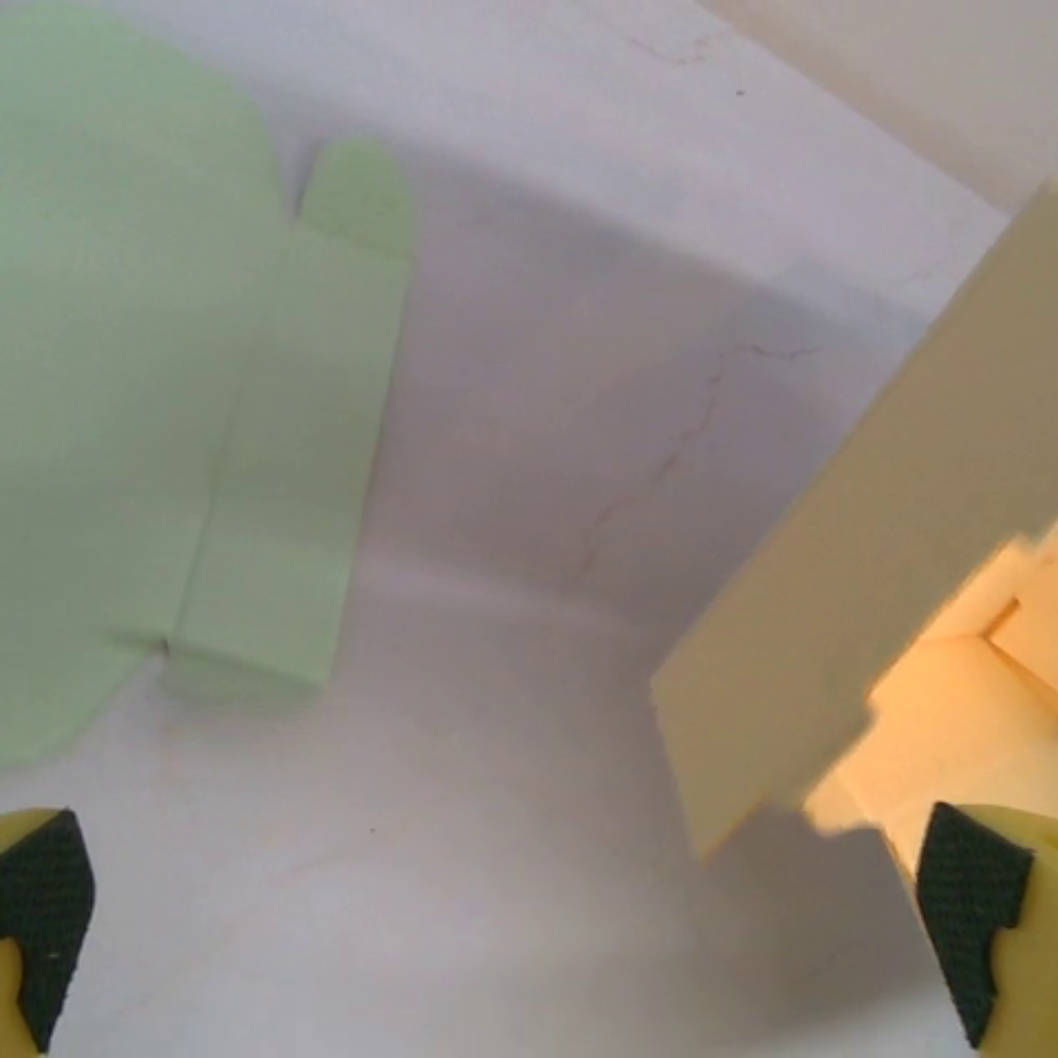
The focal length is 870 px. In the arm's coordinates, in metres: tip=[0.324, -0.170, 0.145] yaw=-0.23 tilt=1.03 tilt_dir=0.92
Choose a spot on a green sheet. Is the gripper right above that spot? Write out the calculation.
Green sheet: at (84, 380)
Spot straight below the gripper: (180, 900)
Error right in the picture ≈ -0.043 m
Error up in the picture ≈ 0.121 m
Picture right, in the arm's axes = (cos(yaw), sin(yaw)) = (cos(-0.23), sin(-0.23)) = (0.974, -0.228)
Picture up, in the arm's axes = (-sin(yaw), cos(yaw)) = (0.228, 0.974)
Move = error right * picture right + error up * picture up = -0.043 * (0.974, -0.228) + 0.121 * (0.228, 0.974) = (-0.014, 0.128) m
Goal = tip + move = (0.324, -0.170) + (-0.014, 0.128) = (0.310, -0.042) m
Length of the move = sqrt((-0.014)^2 + 0.128^2) = 0.129 m
Lined up (within 0.02 m)? 0.129 >= 0.02, so no
